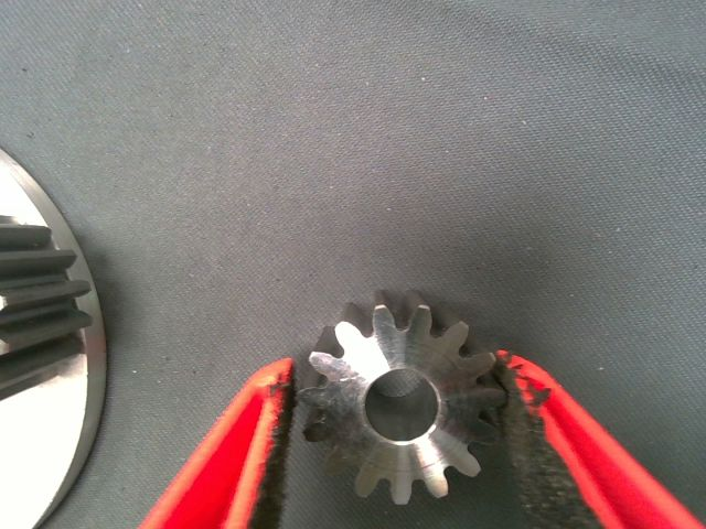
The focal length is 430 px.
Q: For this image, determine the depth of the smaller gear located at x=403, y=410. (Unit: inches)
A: It's roughly 3.8 inches from the lens.
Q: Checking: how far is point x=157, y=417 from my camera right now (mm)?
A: Roughly 112 millimeters from the viewpoint.
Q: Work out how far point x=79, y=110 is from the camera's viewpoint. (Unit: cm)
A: Point x=79, y=110 sits about 10.7 centimeters away.
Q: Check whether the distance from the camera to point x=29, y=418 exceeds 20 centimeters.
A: No.
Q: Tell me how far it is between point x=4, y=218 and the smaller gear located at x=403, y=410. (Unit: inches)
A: roughly 4.2 inches
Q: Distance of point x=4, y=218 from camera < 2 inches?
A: No.
